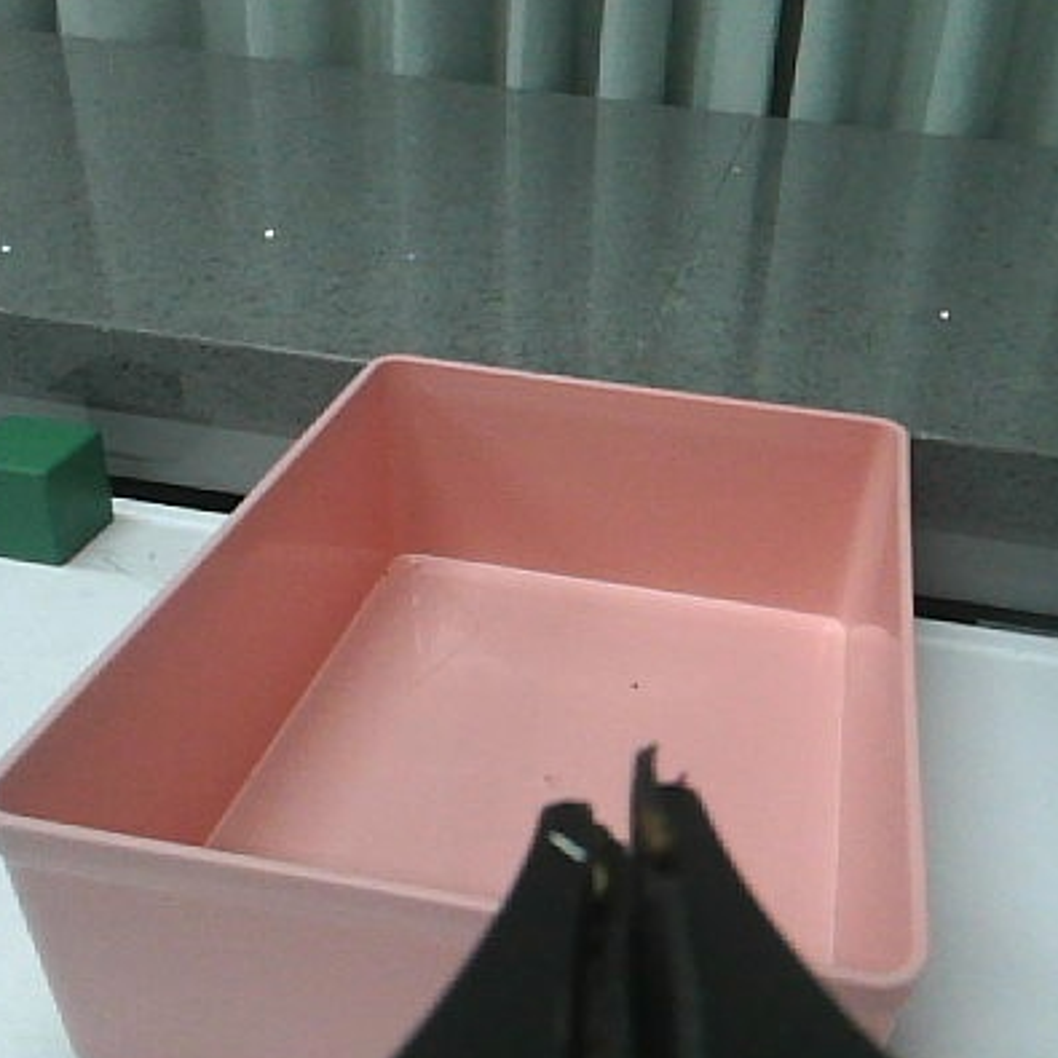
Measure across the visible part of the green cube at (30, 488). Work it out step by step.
Real size ≈ 6.7 cm
Edges: (30, 419), (30, 561)
Apparent size = 561 - 419 = 142 px
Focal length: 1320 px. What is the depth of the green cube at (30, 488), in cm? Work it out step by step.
Distance from the camera = focal length · real size / apparent size = 1320 · 6.7 / 142 = 62.3 cm
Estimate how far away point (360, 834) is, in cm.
46.2
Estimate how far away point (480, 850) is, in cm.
46.0
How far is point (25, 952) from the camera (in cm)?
41.8
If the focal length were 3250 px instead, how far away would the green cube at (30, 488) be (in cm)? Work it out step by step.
Distance from the camera = focal length · real size / apparent size = 3250 · 6.7 / 142 = 153.3 cm
